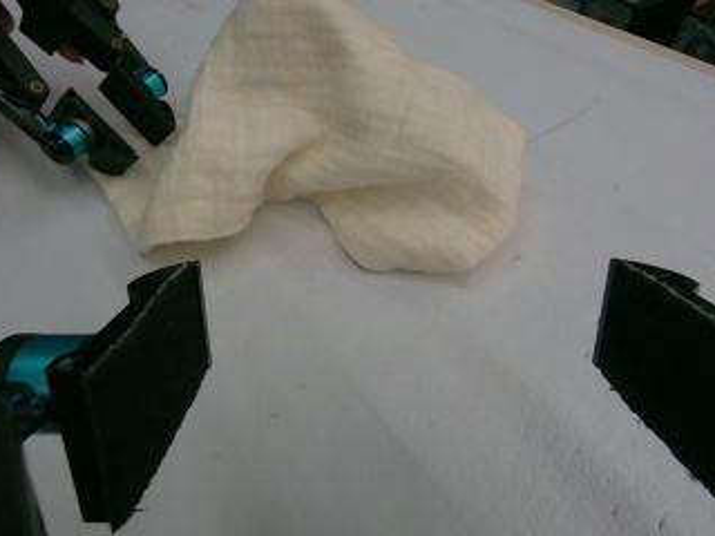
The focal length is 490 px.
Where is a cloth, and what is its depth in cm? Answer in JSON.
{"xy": [331, 123], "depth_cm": 20.5}
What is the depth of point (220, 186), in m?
0.202
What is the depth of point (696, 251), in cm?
22.8
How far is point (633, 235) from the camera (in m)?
0.233
